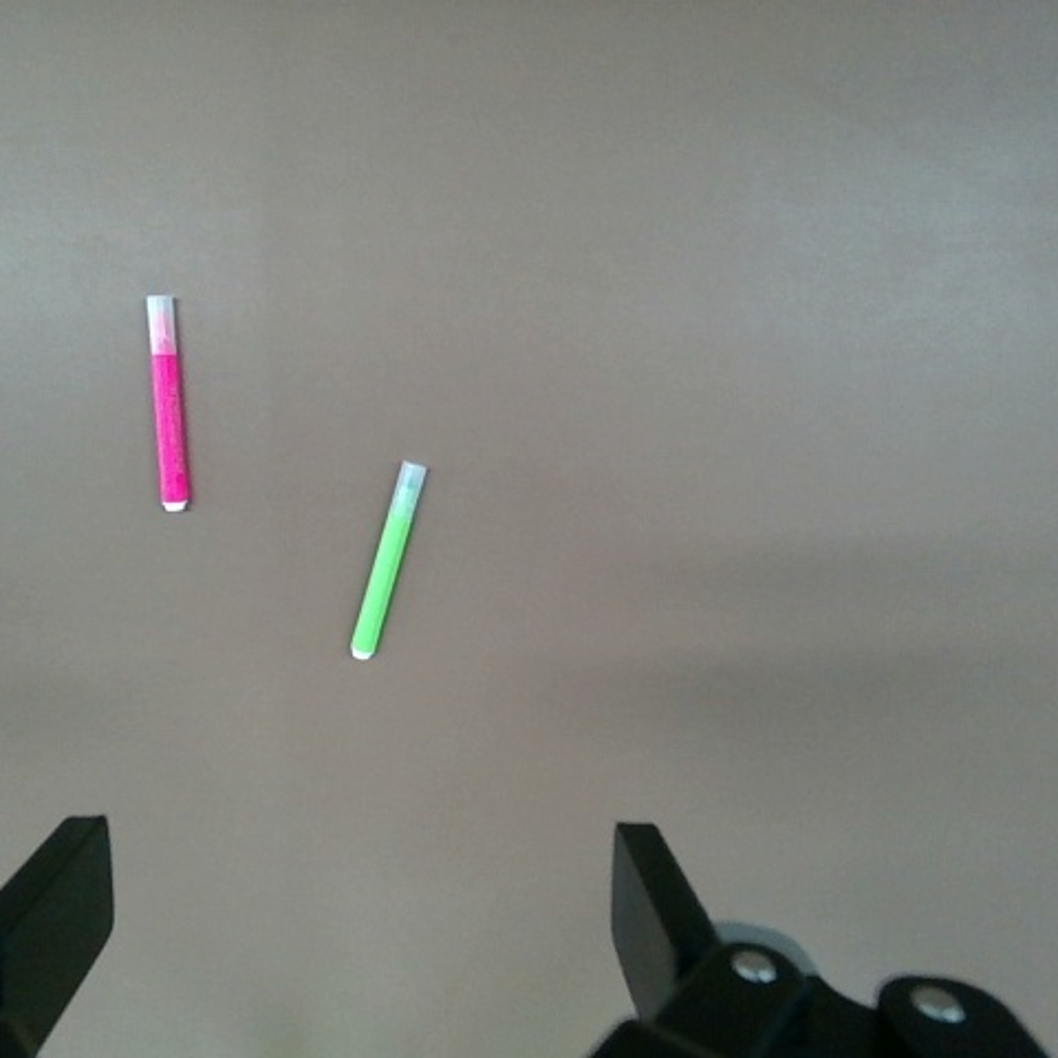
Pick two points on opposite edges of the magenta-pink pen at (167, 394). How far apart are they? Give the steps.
Actual size ≈ 13.3 cm
Endpoints: (160, 295), (177, 511)
Apparent size = sqrt((177 - 160)^2 + (511 - 295)^2) = 217 px
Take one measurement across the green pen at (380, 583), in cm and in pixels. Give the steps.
Actual size ≈ 13.1 cm
Endpoints: (360, 656), (415, 463)
Apparent size = sqrt((415 - 360)^2 + (656 - 463)^2) = 201 px
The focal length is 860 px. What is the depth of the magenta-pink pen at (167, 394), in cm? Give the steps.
Distance from the camera = focal length * actual size / apparent size = 860 * 13.3 / 217 = 52.7 cm
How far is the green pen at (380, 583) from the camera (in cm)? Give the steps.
Distance from the camera = focal length * actual size / apparent size = 860 * 13.1 / 201 = 56.0 cm
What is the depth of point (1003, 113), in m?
0.51
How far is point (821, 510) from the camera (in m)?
0.55
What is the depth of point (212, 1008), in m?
0.62
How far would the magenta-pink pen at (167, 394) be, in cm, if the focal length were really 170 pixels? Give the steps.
Distance from the camera = focal length * actual size / apparent size = 170 * 13.3 / 217 = 10.4 cm
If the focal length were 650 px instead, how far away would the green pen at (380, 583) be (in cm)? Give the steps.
Distance from the camera = focal length * actual size / apparent size = 650 * 13.1 / 201 = 42.4 cm
